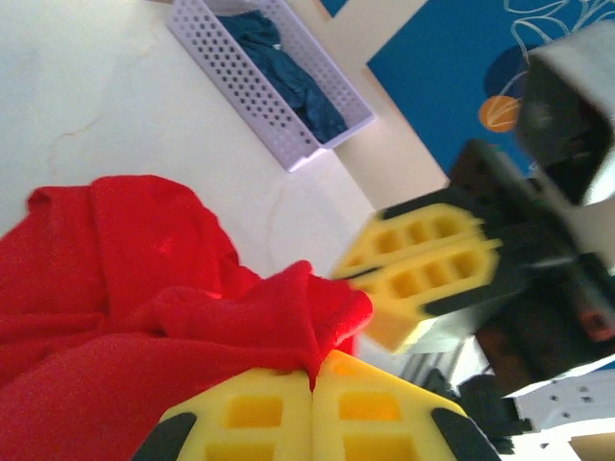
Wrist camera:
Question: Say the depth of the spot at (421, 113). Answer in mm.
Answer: Approximately 701 millimeters

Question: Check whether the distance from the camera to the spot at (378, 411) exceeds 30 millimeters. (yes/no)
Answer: Yes

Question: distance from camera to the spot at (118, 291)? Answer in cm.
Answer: Approximately 31.5 centimeters

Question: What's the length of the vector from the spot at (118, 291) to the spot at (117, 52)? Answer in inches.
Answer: Approximately 14.0 inches

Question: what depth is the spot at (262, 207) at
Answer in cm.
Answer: Approximately 53.5 centimeters

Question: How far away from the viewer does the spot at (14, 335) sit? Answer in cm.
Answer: Approximately 26.7 centimeters

